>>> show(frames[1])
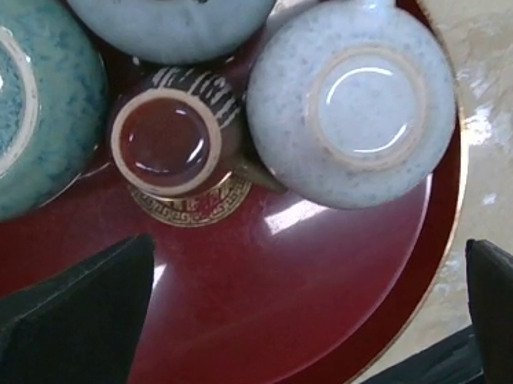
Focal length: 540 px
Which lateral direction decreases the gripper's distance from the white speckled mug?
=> right
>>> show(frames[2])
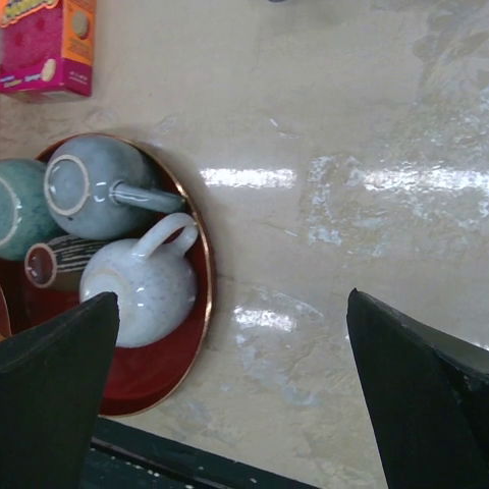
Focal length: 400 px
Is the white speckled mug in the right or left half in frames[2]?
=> left
